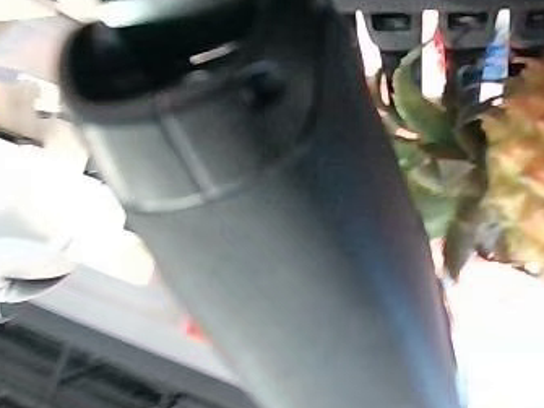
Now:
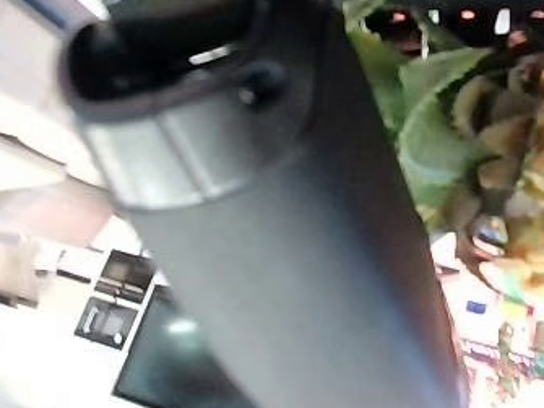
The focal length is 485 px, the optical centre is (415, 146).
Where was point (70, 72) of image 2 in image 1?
on the gripper
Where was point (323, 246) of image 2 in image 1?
on the gripper
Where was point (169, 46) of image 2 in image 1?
on the gripper
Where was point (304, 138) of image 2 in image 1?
on the gripper
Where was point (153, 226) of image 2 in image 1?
on the gripper
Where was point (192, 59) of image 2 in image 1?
on the gripper
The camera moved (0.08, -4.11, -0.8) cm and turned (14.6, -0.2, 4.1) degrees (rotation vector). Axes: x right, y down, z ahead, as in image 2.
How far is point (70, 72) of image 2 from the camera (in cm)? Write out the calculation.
In image 1: it moves with the camera, so can't triangulate
Depth by eye: about 5.3 cm
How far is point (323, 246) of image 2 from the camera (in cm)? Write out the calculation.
In image 1: it moves with the camera, so can't triangulate
Depth by eye: about 6.2 cm
